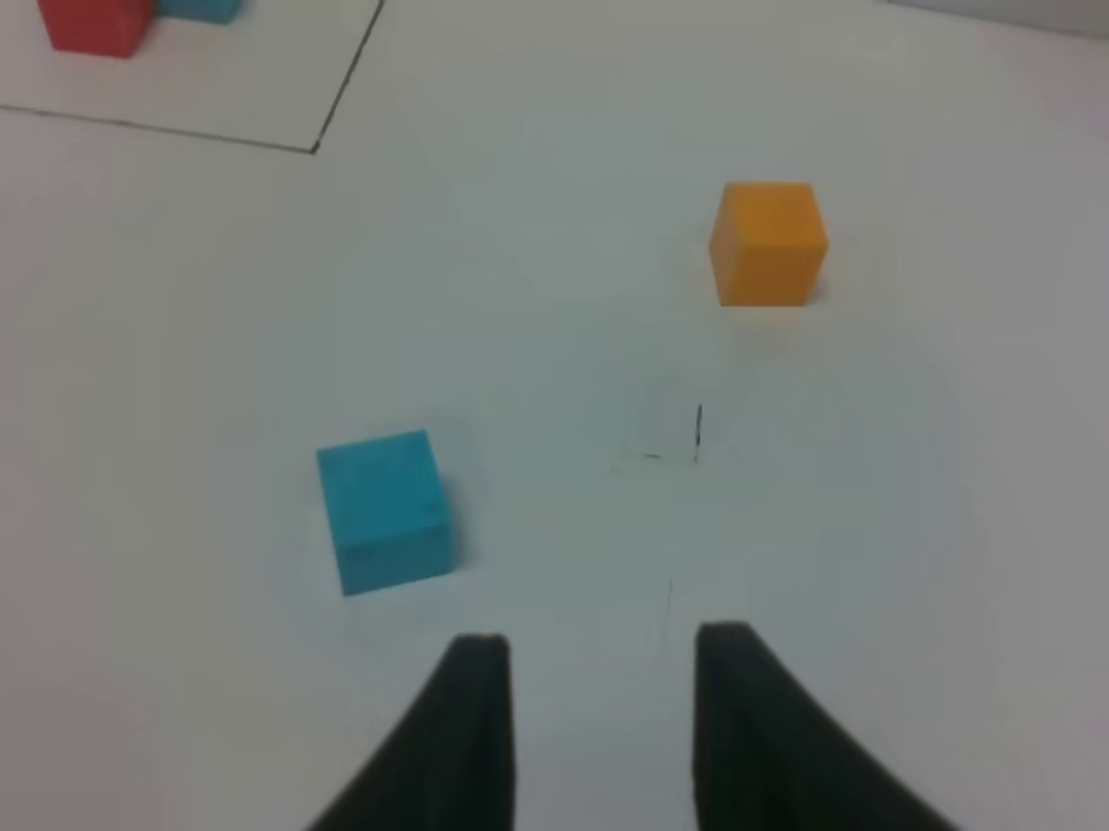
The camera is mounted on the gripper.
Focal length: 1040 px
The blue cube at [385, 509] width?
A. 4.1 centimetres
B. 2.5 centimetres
A
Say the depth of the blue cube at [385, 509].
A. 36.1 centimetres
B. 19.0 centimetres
A
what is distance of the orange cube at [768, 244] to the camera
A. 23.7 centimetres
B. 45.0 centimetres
B
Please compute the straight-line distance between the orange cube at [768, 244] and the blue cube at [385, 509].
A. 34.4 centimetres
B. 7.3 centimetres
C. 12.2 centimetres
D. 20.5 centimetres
D
